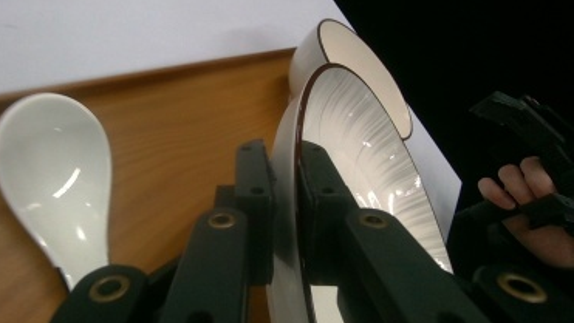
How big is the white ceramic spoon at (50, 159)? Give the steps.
Actual size ≈ 6.5 cm
Edges: (13, 104), (106, 240)
Apparent size = sqrt((106 - 13)^2 + (240 - 104)^2) = 165 px
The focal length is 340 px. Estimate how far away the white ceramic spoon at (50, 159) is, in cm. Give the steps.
Depth = focal length * actual size / apparent size = 340 * 6.5 / 165 = 13.4 cm
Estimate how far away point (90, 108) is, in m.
0.170
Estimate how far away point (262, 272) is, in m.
0.078
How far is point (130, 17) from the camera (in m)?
0.227
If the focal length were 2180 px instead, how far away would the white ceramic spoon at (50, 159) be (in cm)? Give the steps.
Depth = focal length * actual size / apparent size = 2180 * 6.5 / 165 = 85.9 cm
